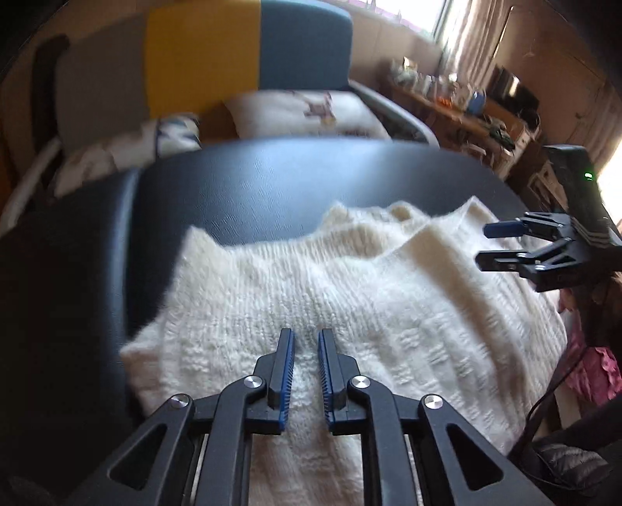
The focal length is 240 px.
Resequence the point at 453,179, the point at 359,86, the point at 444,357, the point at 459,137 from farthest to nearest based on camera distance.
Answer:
the point at 459,137 > the point at 359,86 > the point at 453,179 > the point at 444,357

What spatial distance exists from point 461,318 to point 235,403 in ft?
0.637

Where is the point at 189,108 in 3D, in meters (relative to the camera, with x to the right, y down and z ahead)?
(-0.388, -0.536, 0.587)

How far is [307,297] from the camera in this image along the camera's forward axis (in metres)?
0.169

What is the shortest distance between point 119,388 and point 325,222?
243 millimetres

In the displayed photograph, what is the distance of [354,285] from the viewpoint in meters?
0.183

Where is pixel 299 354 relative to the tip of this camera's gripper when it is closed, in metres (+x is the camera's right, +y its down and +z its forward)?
(-0.004, 0.018, 0.013)

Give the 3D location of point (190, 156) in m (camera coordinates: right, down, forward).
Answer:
(-0.165, -0.162, 0.285)

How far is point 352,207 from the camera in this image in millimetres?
271

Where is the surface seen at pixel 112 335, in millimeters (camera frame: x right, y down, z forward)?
(-164, 55, 148)

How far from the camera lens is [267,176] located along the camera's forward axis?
279 mm

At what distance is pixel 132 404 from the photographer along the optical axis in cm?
12.4

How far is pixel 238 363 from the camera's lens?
5.26 inches

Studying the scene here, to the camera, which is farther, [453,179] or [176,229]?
[453,179]

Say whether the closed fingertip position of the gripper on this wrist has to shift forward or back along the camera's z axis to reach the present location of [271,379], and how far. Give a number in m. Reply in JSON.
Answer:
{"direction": "back", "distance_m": 0.044}

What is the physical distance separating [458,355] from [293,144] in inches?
13.76

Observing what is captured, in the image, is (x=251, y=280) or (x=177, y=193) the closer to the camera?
(x=251, y=280)

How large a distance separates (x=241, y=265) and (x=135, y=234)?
138 millimetres

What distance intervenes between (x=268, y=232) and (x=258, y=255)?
0.138ft

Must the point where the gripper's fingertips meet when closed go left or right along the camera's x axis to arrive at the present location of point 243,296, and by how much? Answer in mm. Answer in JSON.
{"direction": "left", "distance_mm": 44}

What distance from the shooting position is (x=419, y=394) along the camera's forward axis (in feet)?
0.458

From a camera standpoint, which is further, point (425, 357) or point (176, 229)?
point (176, 229)

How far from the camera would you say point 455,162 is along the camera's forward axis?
447 mm

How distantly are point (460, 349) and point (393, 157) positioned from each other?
0.345 meters

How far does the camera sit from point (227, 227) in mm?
227

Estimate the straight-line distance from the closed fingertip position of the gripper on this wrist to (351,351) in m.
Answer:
0.041

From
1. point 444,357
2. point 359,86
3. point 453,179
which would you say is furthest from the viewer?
point 359,86
